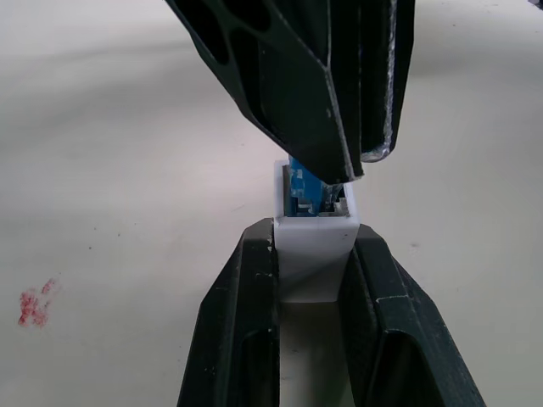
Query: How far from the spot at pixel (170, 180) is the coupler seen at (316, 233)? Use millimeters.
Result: 63 mm
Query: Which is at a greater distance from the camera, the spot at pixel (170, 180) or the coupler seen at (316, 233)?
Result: The spot at pixel (170, 180)
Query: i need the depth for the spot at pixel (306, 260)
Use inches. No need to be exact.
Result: 3 in
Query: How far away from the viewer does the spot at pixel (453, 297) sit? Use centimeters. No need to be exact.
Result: 9 cm
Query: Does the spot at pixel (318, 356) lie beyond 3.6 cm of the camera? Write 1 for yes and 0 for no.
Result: 1
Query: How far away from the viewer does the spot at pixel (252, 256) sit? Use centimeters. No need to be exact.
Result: 7 cm
